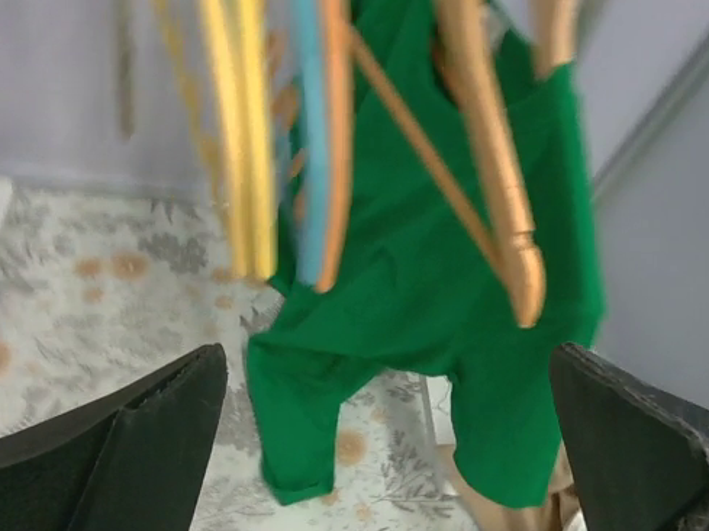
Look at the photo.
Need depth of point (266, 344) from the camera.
60.5 centimetres
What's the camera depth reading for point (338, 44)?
27.2 centimetres
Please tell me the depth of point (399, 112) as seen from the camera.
41.4 centimetres
